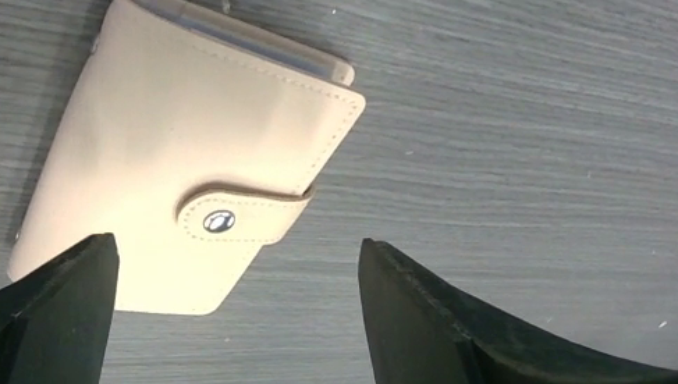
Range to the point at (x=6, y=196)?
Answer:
about 6.9 in
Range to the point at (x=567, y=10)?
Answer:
about 8.1 in
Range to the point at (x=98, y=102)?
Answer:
about 5.9 in
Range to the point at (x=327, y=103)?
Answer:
about 6.8 in
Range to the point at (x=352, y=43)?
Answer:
about 7.2 in
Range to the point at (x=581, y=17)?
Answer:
about 8.2 in
